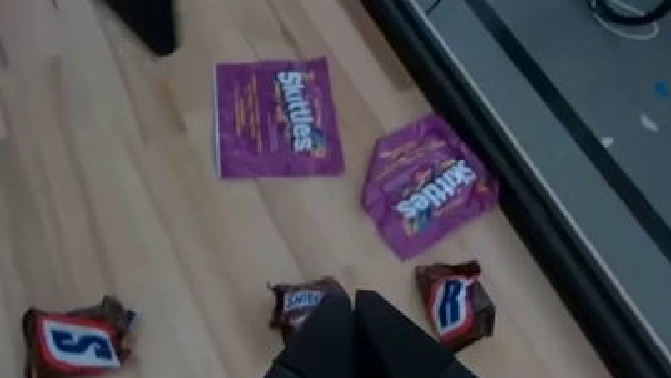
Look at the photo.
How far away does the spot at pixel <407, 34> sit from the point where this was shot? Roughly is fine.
37 cm
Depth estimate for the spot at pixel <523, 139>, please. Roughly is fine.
158 cm
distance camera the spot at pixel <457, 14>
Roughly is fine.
179 cm
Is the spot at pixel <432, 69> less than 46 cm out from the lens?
yes
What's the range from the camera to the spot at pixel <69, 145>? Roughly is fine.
30 cm
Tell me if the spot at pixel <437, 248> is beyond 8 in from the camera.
yes
